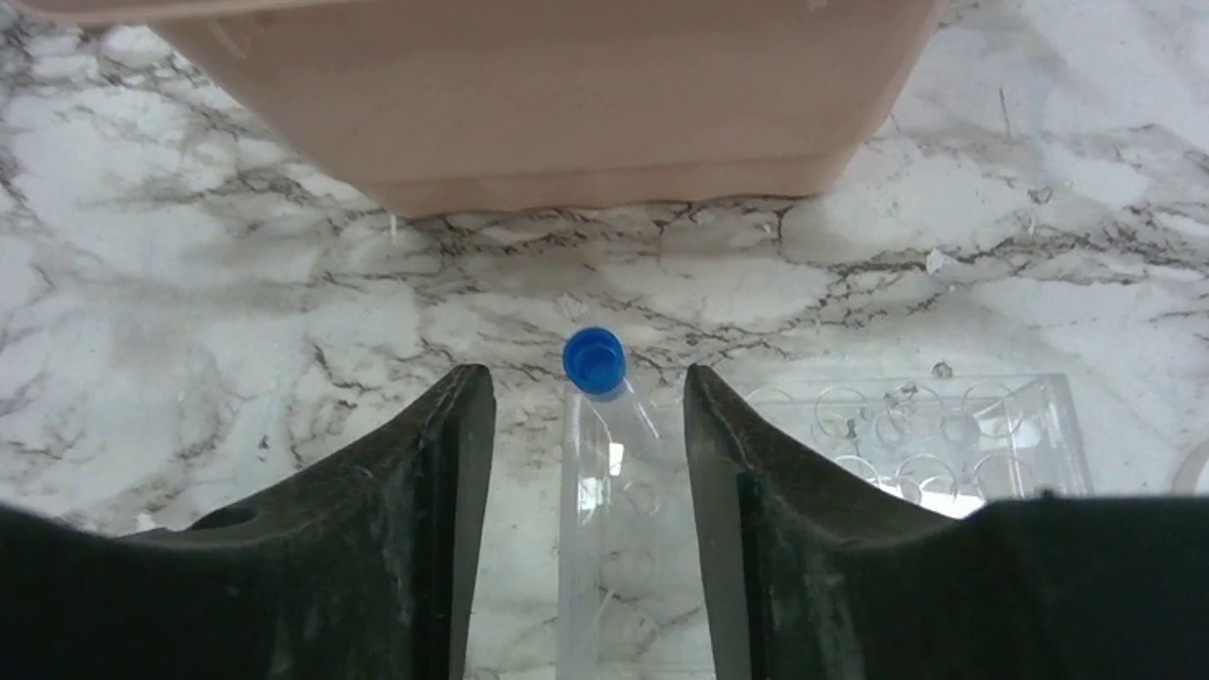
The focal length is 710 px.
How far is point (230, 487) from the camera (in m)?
0.236
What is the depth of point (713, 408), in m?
0.113
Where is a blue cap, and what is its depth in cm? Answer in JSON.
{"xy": [595, 356], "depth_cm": 14.4}
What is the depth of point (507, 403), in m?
0.234
